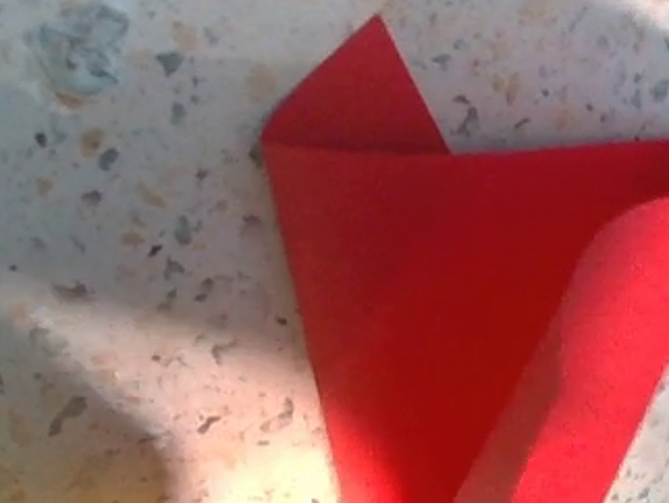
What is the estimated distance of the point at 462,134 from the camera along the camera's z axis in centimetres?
9.8

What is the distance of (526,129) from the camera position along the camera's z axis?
0.343ft

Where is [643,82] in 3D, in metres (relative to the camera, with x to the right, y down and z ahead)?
(0.043, -0.024, 0.113)

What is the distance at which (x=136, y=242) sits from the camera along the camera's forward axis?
0.080 meters

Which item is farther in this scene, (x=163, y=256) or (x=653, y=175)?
(x=653, y=175)

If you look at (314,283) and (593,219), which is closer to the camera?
(314,283)

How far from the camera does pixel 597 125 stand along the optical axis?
112 millimetres

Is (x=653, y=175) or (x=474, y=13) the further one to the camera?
(x=653, y=175)

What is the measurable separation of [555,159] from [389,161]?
0.030 m

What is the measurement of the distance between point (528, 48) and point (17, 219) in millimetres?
62

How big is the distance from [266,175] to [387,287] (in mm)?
19

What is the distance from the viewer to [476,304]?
93 millimetres

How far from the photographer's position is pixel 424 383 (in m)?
0.094

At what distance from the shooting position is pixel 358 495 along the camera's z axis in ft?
0.358

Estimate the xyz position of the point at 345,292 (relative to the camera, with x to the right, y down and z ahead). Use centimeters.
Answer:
(0.1, 0.5, 9.0)

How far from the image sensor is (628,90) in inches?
4.43

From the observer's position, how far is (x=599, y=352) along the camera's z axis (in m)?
0.130

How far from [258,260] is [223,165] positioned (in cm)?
1.2

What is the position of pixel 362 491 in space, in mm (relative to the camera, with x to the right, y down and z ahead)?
(4, 32, 107)

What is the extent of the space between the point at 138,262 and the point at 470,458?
45mm

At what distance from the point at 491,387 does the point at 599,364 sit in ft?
0.148
